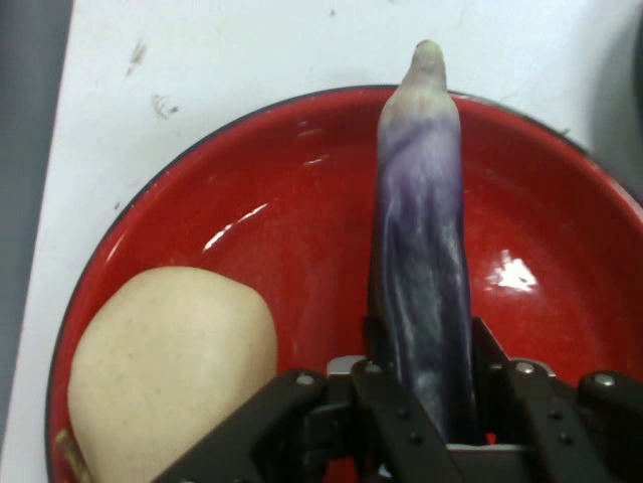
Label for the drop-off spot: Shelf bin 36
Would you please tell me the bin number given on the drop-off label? The bin number on the label is 36.
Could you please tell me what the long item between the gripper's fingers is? A purple eggplant
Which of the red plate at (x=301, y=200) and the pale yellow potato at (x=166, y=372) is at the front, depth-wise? the pale yellow potato
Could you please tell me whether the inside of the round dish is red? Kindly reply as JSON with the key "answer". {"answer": "yes"}
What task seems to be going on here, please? Gripping a vegetable to pick or place it
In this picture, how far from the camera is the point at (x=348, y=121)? 266 millimetres
